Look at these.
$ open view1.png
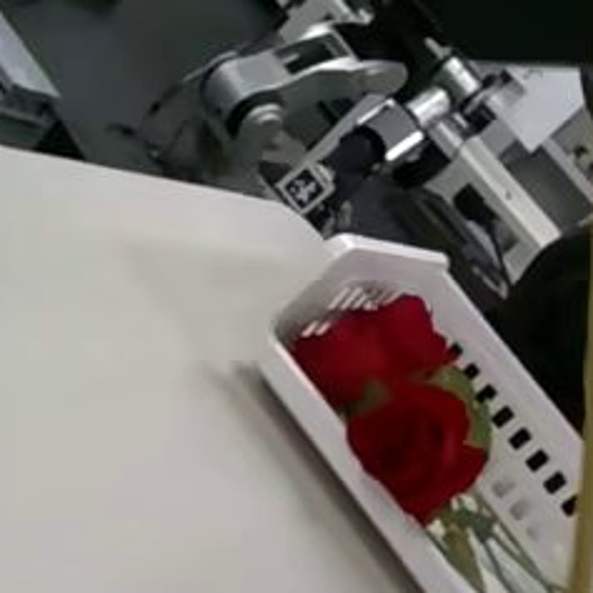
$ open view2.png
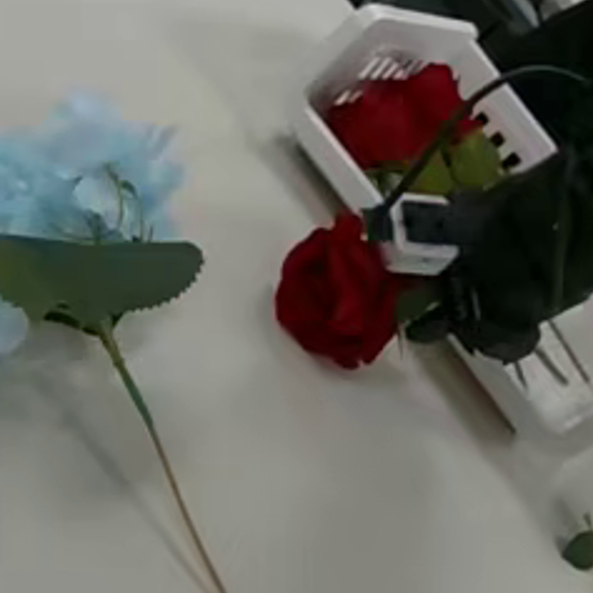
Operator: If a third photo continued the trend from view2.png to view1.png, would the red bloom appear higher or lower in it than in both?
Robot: Lower
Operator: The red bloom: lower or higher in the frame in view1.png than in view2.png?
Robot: Lower
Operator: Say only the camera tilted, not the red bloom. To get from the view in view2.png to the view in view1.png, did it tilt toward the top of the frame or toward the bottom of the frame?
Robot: Toward the top of the frame
